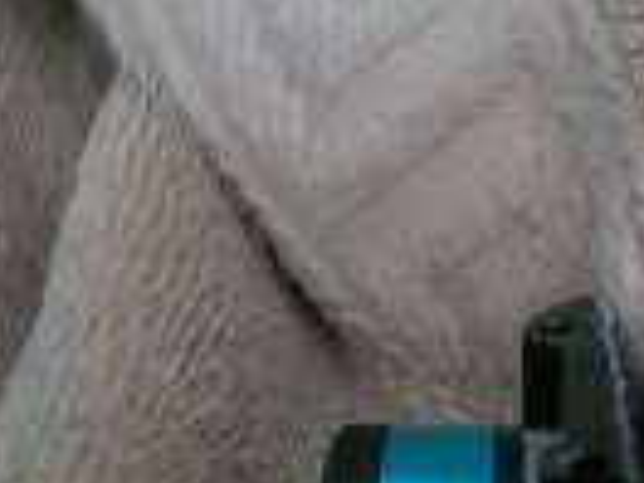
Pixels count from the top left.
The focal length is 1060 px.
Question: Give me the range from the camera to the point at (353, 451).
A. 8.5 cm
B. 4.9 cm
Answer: A

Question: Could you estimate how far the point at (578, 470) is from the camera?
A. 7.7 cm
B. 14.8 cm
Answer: A

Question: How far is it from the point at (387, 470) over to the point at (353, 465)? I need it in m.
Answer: 0.003 m

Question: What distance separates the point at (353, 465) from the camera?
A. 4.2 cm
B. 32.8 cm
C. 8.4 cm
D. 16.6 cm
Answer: C

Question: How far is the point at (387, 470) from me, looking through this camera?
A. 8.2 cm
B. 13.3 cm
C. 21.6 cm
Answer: A

